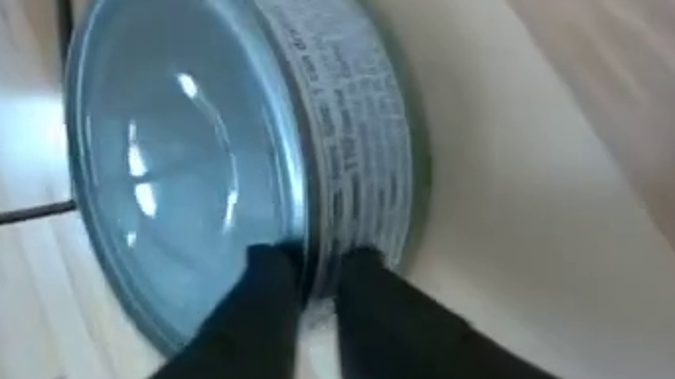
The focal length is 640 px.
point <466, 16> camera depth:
102 mm
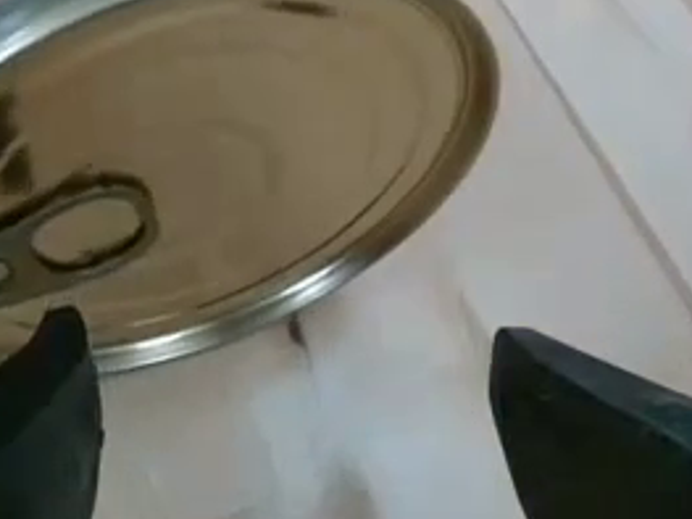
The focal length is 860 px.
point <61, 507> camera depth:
88 mm
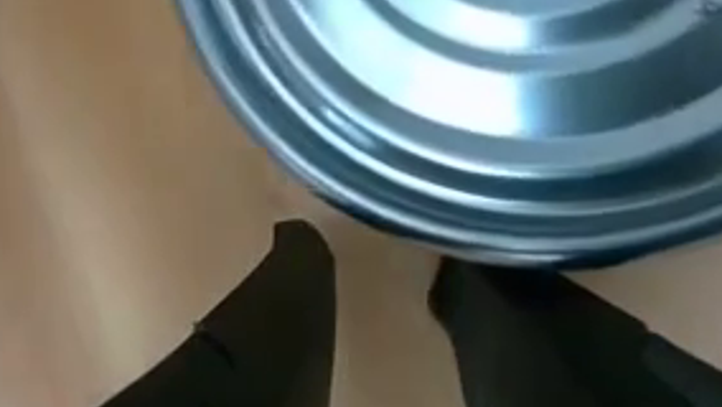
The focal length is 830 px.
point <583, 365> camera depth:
70 mm
